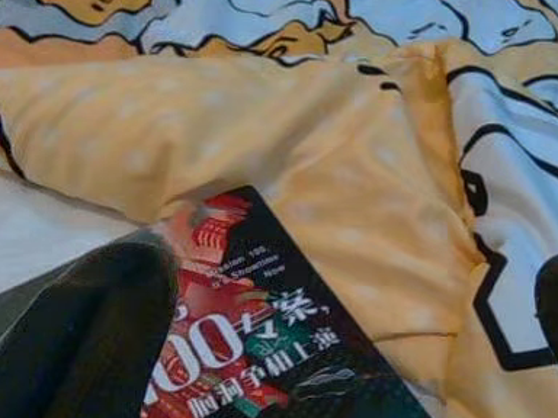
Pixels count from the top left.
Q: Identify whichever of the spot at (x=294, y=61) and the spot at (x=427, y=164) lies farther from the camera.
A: The spot at (x=294, y=61).
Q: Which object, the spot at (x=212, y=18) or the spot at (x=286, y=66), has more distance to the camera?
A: The spot at (x=212, y=18).
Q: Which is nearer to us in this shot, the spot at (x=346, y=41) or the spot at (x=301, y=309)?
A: The spot at (x=301, y=309).
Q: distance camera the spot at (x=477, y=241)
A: 250 millimeters.
